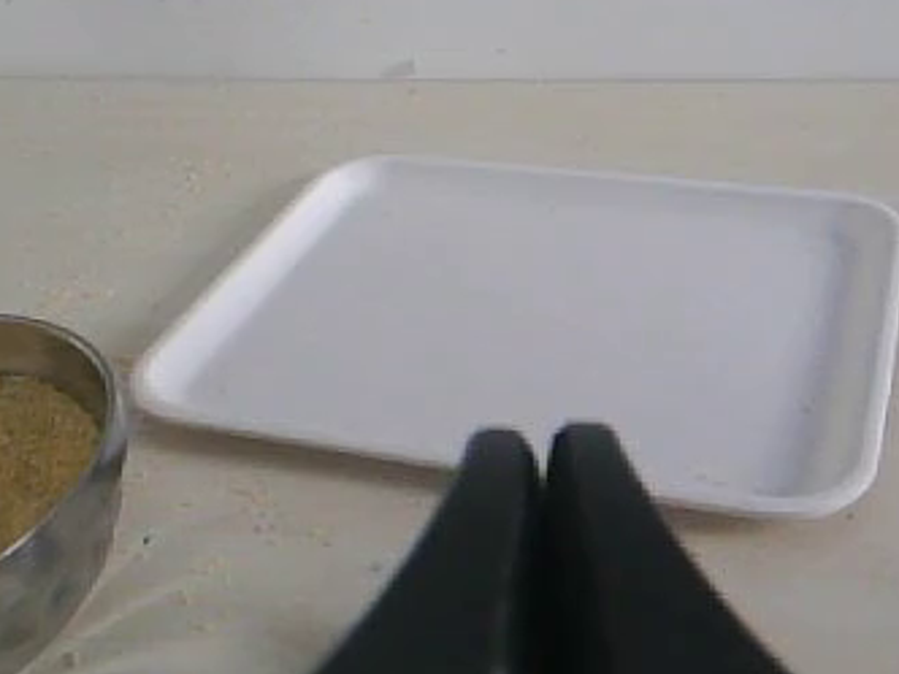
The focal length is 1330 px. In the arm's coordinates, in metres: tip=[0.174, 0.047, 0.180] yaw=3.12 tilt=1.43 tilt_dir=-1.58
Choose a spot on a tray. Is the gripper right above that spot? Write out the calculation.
Tray: pixel (556, 301)
Spot straight below the gripper: below the image
Error right in the image ≈ -0.012 m
Error up in the image ≈ 0.339 m
Image right, in the arm's axes = (cos(yaw), sin(yaw)) = (cos(3.12), sin(3.12)) = (-1.000, 0.022)
Image up, in the arm's axes = (-sin(yaw), cos(yaw)) = (-0.022, -1.000)
Move = error right · image right + error up · image up = -0.012 · (-1.000, 0.022) + 0.339 · (-0.022, -1.000) = (0.005, -0.339) m
Target = tip + move = (0.174, 0.047) + (0.005, -0.339) = (0.179, -0.292) m
Distance to move = √(0.005² + (-0.339)²) = 0.339 m
Lined up (within 0.02 m)? 0.339 ≥ 0.02, so no
